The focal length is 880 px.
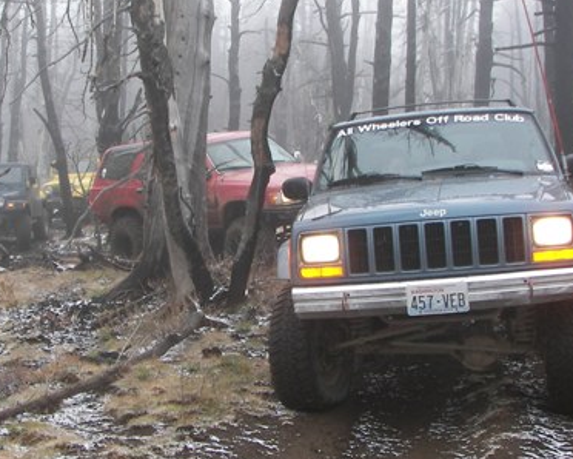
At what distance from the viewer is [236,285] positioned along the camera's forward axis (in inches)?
347

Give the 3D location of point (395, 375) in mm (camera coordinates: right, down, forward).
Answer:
(815, 1094, 6642)

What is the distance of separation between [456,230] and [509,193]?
468mm

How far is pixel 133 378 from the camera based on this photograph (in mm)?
6635

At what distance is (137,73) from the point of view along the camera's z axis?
8.06 m

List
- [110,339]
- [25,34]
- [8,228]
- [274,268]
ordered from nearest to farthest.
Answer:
[110,339], [274,268], [8,228], [25,34]

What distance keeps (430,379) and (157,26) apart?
3.99 metres

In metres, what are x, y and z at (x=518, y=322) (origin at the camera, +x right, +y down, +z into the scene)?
(1.38, 0.56, 5.28)

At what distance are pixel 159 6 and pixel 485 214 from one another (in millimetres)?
4493

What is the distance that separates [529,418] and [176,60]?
584cm

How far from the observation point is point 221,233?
1214 centimetres

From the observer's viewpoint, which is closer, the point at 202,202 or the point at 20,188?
the point at 202,202

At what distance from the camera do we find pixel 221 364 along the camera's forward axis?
6.87m

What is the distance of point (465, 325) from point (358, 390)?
3.52 ft

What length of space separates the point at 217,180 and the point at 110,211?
256 centimetres

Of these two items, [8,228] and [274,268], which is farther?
[8,228]

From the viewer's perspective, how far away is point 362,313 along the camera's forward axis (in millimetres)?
4960

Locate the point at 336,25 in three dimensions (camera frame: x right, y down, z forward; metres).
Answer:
(1.59, -6.50, 27.92)

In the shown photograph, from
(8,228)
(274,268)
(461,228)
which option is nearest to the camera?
(461,228)

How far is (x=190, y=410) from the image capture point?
18.7ft

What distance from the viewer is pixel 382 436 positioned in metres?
5.18

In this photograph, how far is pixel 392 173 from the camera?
6051 millimetres

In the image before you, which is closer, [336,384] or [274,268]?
[336,384]
